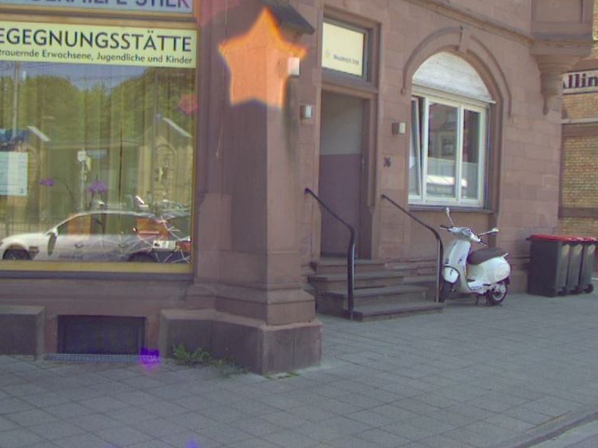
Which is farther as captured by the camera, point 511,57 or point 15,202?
point 511,57

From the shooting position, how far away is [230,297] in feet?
23.1

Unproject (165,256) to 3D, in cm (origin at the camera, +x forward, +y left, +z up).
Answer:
(737, 127, -30)

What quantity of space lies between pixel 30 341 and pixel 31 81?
254 centimetres

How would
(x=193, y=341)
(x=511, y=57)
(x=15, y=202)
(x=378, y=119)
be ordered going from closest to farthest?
(x=193, y=341) < (x=15, y=202) < (x=378, y=119) < (x=511, y=57)

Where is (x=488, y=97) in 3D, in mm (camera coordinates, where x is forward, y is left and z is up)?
(14474, -3210, 2121)

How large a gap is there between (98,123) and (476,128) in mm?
9002

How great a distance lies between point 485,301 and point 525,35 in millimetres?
5029

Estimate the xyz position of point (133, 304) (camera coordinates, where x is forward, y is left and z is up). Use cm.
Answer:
(695, 149, -70)

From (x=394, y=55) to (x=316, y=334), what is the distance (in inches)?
194

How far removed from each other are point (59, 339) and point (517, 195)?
10321 millimetres

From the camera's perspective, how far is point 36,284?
6885mm

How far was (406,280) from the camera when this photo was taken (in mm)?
11768

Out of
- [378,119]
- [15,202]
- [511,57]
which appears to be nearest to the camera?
[15,202]

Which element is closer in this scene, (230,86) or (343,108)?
(230,86)

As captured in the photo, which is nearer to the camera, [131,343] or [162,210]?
[131,343]

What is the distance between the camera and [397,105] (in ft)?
39.5

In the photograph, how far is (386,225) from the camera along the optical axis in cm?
1193

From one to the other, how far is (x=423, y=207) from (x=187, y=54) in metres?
6.45

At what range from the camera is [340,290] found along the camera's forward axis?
10.3 m

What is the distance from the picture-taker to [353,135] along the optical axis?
12.0 m

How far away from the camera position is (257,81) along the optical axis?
22.9 feet

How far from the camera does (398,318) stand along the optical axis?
1024 centimetres
